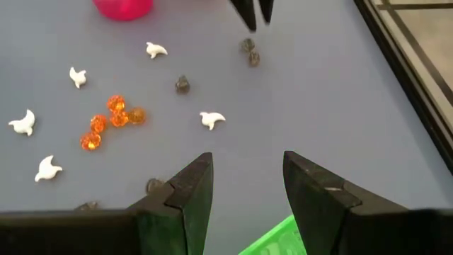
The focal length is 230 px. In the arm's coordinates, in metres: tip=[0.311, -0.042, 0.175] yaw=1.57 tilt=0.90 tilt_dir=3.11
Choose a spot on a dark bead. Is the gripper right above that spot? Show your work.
Dark bead: at (182, 86)
Going straight down, the gripper lands at: (227, 224)
Error right in the image ≈ -0.065 m
Error up in the image ≈ 0.182 m
Image right, in the arm's axes = (cos(yaw), sin(yaw)) = (cos(1.57), sin(1.57)) = (0.001, 1.000)
Image up, in the arm's axes = (-sin(yaw), cos(yaw)) = (-1.000, 0.001)
Move = error right * image right + error up * image up = -0.065 * (0.001, 1.000) + 0.182 * (-1.000, 0.001) = (-0.182, -0.065) m
New position = tip + move = (0.311, -0.042) + (-0.182, -0.065) = (0.129, -0.107) m
Distance to move = sqrt((-0.182)^2 + (-0.065)^2) = 0.193 m
Lined up (within 0.02 m)? 0.193 >= 0.02, so no
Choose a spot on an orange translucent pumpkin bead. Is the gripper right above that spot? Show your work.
Orange translucent pumpkin bead: at (90, 139)
Going straight down, the gripper lands at: (227, 224)
Error right in the image ≈ -0.174 m
Error up in the image ≈ 0.096 m
Image right, in the arm's axes = (cos(yaw), sin(yaw)) = (cos(1.57), sin(1.57)) = (0.001, 1.000)
Image up, in the arm's axes = (-sin(yaw), cos(yaw)) = (-1.000, 0.001)
Move = error right * image right + error up * image up = -0.174 * (0.001, 1.000) + 0.096 * (-1.000, 0.001) = (-0.096, -0.174) m
New position = tip + move = (0.311, -0.042) + (-0.096, -0.174) = (0.215, -0.216) m
Distance to move = sqrt((-0.096)^2 + (-0.174)^2) = 0.199 m
Lined up (within 0.02 m)? 0.199 >= 0.02, so no
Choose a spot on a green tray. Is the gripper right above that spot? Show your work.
Green tray: at (280, 243)
Going straight down, the gripper lands at: (227, 224)
Error right in the image ≈ 0.057 m
Error up in the image ≈ -0.019 m
Image right, in the arm's axes = (cos(yaw), sin(yaw)) = (cos(1.57), sin(1.57)) = (0.001, 1.000)
Image up, in the arm's axes = (-sin(yaw), cos(yaw)) = (-1.000, 0.001)
Move = error right * image right + error up * image up = 0.057 * (0.001, 1.000) + (-0.019) * (-1.000, 0.001) = (0.019, 0.057) m
New position = tip + move = (0.311, -0.042) + (0.019, 0.057) = (0.330, 0.015) m
Distance to move = sqrt(0.019^2 + 0.057^2) = 0.060 m
Lined up (within 0.02 m)? 0.060 >= 0.02, so no
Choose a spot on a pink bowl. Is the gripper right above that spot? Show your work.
Pink bowl: at (120, 10)
Going straight down, the gripper lands at: (227, 224)
Error right in the image ≈ -0.180 m
Error up in the image ≈ 0.325 m
Image right, in the arm's axes = (cos(yaw), sin(yaw)) = (cos(1.57), sin(1.57)) = (0.001, 1.000)
Image up, in the arm's axes = (-sin(yaw), cos(yaw)) = (-1.000, 0.001)
Move = error right * image right + error up * image up = -0.180 * (0.001, 1.000) + 0.325 * (-1.000, 0.001) = (-0.325, -0.180) m
New position = tip + move = (0.311, -0.042) + (-0.325, -0.180) = (-0.014, -0.222) m
Distance to move = sqrt((-0.325)^2 + (-0.180)^2) = 0.372 m
Lined up (within 0.02 m)? 0.372 >= 0.02, so no
